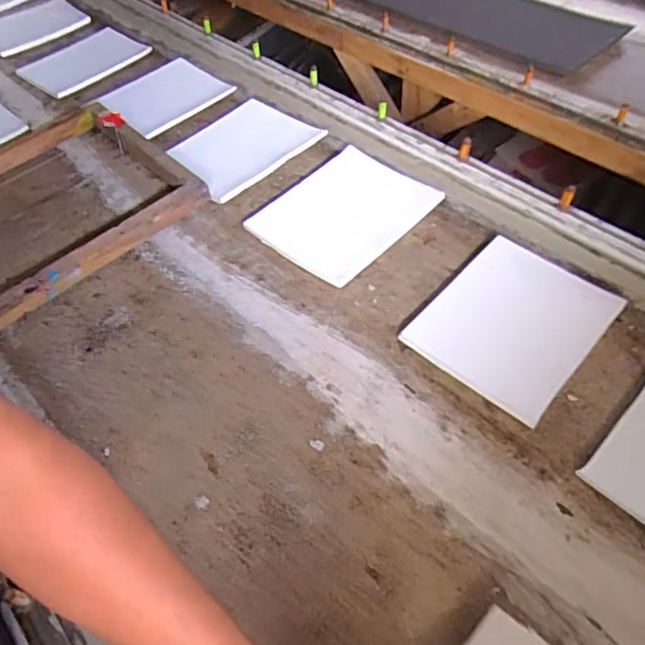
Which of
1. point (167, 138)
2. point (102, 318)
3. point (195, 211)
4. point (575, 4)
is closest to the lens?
point (102, 318)

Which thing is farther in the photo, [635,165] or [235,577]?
[635,165]

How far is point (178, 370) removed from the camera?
73.5 cm

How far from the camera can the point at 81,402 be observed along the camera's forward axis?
70.5 centimetres

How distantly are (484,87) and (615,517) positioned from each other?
0.935 metres

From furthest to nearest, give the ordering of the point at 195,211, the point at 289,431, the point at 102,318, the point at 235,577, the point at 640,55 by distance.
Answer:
the point at 640,55 → the point at 195,211 → the point at 102,318 → the point at 289,431 → the point at 235,577

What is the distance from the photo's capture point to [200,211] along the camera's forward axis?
891 millimetres

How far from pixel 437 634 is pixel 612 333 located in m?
0.443

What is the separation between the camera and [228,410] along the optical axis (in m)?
0.702

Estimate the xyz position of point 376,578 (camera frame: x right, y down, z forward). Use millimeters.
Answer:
(56, 271, 592)

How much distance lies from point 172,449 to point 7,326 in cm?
32.1

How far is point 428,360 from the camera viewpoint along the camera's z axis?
0.736 meters

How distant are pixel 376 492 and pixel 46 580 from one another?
1.211 ft

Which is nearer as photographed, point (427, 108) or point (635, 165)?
point (635, 165)

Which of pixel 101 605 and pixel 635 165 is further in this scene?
pixel 635 165

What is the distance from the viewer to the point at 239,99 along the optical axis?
42.42 inches

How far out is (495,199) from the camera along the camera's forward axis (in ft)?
2.921

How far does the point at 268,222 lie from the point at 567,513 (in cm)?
58.2

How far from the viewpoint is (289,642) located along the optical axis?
1.856 feet

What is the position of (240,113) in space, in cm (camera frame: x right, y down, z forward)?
(-16.6, -42.4, 104.6)

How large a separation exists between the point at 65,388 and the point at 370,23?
1169 mm

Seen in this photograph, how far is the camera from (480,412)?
69.4 cm

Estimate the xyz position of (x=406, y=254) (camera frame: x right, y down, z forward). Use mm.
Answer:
(132, -108, 841)
